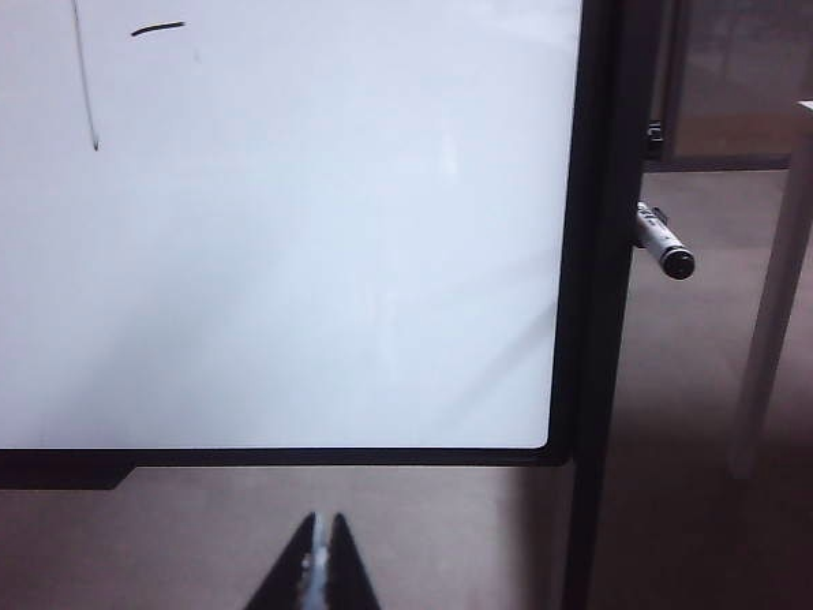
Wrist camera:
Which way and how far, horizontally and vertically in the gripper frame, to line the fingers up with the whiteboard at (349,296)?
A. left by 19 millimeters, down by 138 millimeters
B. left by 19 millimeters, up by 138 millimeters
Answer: A
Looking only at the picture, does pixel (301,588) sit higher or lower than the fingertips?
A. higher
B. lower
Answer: B
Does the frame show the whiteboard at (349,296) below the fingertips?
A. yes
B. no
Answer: B
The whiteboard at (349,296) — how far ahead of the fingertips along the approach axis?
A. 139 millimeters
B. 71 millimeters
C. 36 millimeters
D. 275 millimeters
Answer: D
